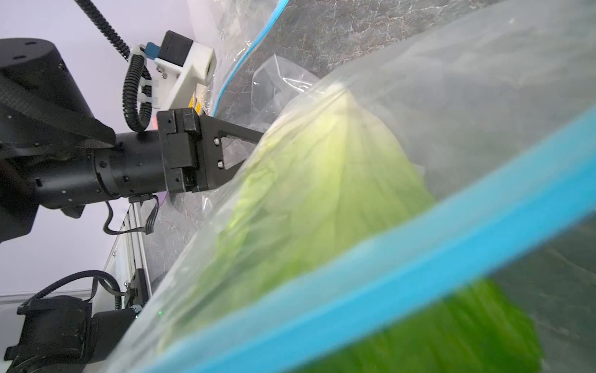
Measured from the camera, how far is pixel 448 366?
117 millimetres

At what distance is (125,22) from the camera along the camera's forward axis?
437 millimetres

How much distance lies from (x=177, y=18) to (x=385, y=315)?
588 millimetres

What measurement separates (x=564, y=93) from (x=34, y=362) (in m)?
0.549

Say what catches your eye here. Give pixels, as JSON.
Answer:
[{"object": "blue seal strip", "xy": [406, 242]}]

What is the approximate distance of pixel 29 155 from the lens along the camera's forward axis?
0.617 ft

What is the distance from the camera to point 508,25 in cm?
14.0

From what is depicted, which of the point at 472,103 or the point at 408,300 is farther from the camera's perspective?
the point at 472,103

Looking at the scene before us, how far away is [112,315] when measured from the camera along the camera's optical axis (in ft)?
1.320

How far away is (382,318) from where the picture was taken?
12.6cm

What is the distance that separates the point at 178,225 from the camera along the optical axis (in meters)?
0.419

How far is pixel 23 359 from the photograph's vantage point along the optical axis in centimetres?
30.4

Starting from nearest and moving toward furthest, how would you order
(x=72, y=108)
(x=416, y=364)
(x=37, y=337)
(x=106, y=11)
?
1. (x=416, y=364)
2. (x=72, y=108)
3. (x=37, y=337)
4. (x=106, y=11)

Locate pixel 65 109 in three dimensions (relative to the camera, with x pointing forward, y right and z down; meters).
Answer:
(0.169, -0.161, -0.050)

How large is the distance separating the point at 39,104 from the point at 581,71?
12.25 inches

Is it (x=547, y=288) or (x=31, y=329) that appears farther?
(x=31, y=329)

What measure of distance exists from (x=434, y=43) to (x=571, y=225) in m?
0.133

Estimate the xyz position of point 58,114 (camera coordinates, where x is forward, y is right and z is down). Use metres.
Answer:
(0.162, -0.158, -0.045)
